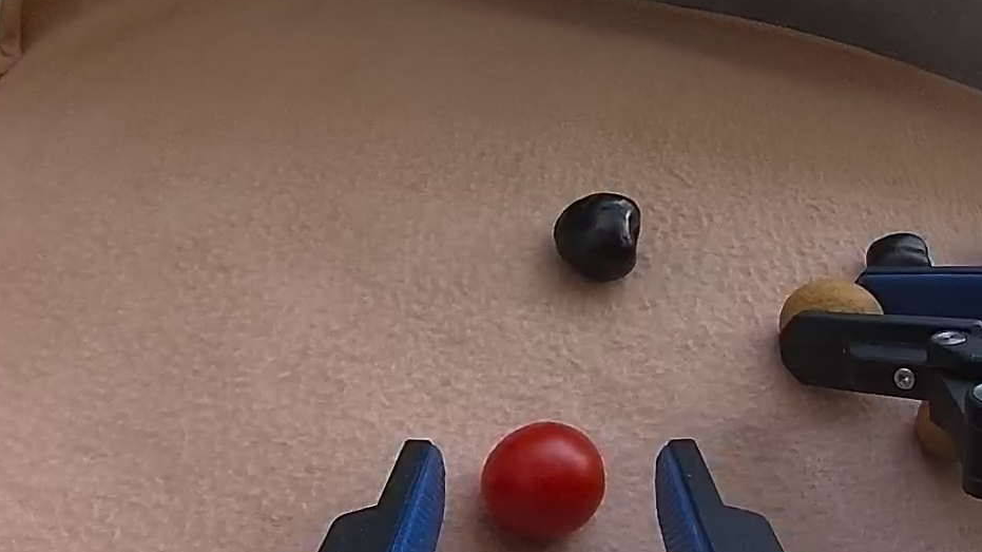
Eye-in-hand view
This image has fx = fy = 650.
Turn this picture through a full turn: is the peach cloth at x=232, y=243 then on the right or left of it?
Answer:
Left
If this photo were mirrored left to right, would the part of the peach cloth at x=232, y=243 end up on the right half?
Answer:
Yes
